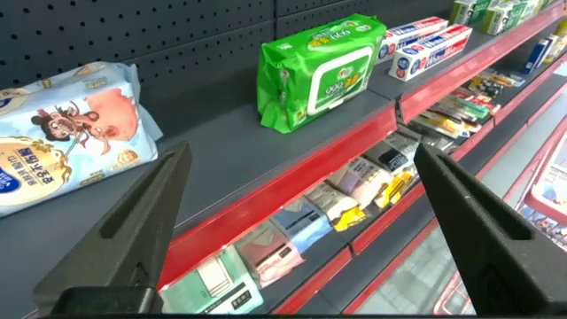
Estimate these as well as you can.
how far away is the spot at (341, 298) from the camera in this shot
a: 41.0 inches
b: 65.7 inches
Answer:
a: 41.0 inches
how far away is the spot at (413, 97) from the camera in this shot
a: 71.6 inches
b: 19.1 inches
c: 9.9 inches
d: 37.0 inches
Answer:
b: 19.1 inches
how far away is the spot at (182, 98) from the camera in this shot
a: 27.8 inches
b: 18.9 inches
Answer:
b: 18.9 inches
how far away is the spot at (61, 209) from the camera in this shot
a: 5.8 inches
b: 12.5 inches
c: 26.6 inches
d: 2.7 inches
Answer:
b: 12.5 inches
